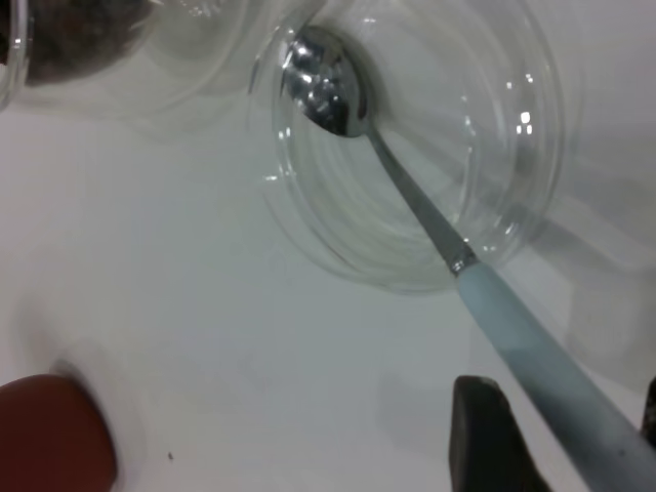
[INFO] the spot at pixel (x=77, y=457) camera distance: 35 cm
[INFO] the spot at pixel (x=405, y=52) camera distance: 16 cm
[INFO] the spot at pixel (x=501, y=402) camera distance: 11 cm
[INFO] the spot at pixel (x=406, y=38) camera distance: 16 cm
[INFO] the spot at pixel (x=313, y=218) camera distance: 21 cm
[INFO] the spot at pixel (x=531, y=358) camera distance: 12 cm
